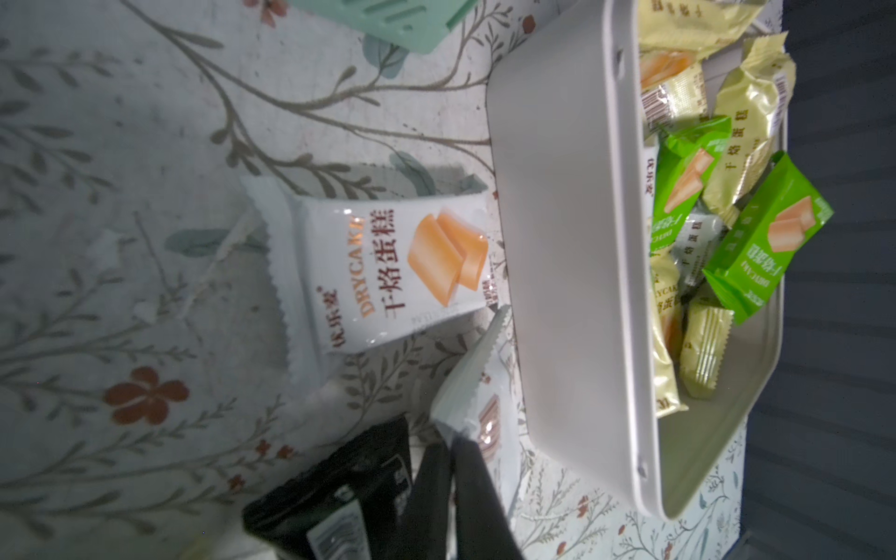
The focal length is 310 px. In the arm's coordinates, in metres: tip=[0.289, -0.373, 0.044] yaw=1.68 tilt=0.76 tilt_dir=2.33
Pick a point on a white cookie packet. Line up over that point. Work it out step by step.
White cookie packet: at (381, 267)
Going straight down, the gripper lands at: (406, 424)
Offset right in the picture ~ -0.016 m
Offset up in the picture ~ 0.054 m
Picture right, in the arm's axes = (cos(yaw), sin(yaw)) = (cos(1.68), sin(1.68)) = (-0.109, 0.994)
Picture up, in the arm's axes = (-sin(yaw), cos(yaw)) = (-0.994, -0.109)
Move = offset right * picture right + offset up * picture up = -0.016 * (-0.109, 0.994) + 0.054 * (-0.994, -0.109) = (-0.052, -0.022) m
New position = tip + move = (0.289, -0.373) + (-0.052, -0.022) = (0.237, -0.395) m
Distance to move = sqrt((-0.052)**2 + (-0.022)**2) = 0.056 m
Lined up to begin with (within 0.02 m)? 0.056 >= 0.02, so no
